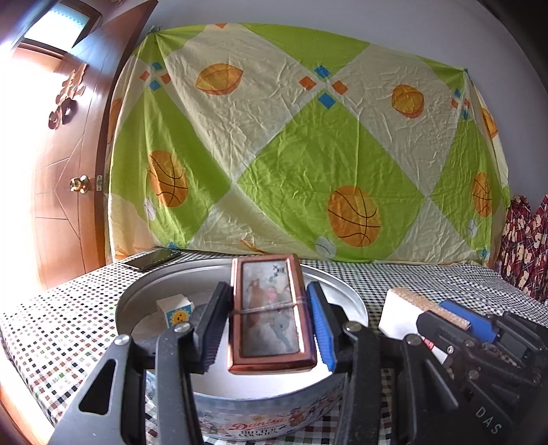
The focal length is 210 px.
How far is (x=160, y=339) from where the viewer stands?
0.07m

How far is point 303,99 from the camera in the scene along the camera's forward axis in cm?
45.9

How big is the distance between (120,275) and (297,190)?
459 millimetres

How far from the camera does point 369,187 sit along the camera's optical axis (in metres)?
0.49

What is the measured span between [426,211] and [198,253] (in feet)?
2.22

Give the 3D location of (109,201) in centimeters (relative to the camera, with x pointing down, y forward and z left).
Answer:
(-10.2, 51.6, 50.1)

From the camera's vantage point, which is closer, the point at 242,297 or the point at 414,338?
the point at 414,338

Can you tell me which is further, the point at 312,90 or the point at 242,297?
the point at 312,90

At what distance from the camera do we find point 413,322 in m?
0.12

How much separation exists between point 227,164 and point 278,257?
448mm

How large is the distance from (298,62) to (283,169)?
1.098 feet

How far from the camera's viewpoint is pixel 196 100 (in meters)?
0.47

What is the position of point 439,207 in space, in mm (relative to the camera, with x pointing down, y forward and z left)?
(-80, 474, -521)

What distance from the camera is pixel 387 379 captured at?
149mm

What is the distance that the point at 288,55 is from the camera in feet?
1.43

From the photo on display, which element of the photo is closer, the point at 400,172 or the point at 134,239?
the point at 400,172

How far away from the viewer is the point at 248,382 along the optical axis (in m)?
0.16

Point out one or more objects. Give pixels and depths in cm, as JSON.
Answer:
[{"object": "cookie tin", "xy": [239, 407], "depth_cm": 8.3}, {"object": "copper-framed case", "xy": [270, 314], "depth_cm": 10.1}]
